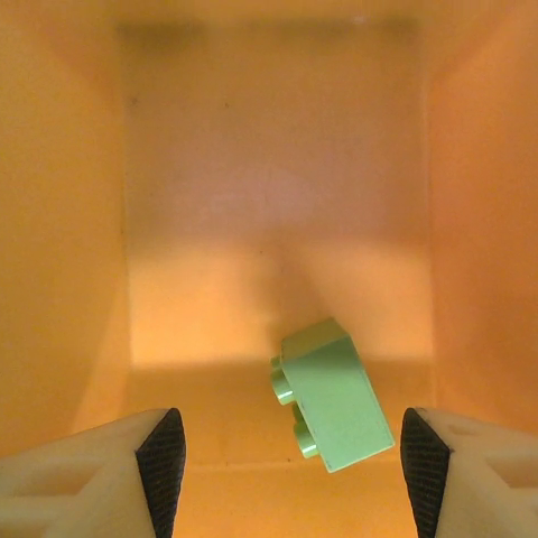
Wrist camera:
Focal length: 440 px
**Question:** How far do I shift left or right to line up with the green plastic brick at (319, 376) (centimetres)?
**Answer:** 0.8 to the right

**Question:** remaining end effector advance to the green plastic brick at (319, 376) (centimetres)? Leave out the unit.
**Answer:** 2.6

